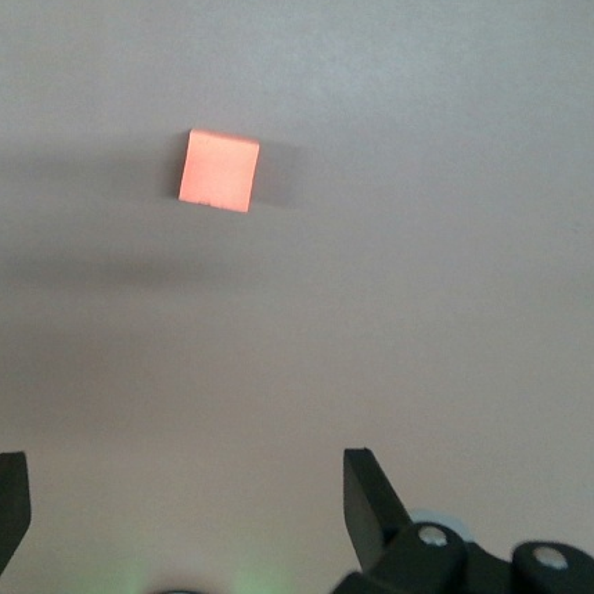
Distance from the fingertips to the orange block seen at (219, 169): 13.4 inches.
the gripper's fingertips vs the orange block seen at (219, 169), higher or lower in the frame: Lower.
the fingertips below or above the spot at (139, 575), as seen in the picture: Above.
